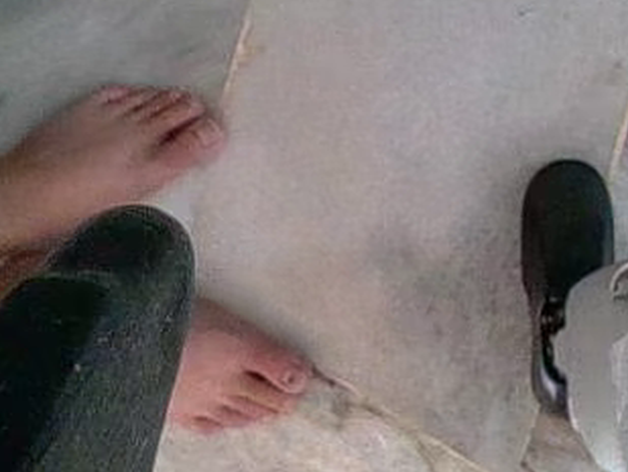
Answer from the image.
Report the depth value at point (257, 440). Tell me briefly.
Point (257, 440) sits about 67.7 centimeters away.
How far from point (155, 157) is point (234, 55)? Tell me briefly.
The distance is about 10.4 centimeters.
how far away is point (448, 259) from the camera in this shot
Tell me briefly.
It's 64.5 centimeters away.
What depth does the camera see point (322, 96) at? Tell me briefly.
It's roughly 65.8 centimeters from the lens.
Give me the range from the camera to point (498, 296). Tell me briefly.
63.8 centimeters.
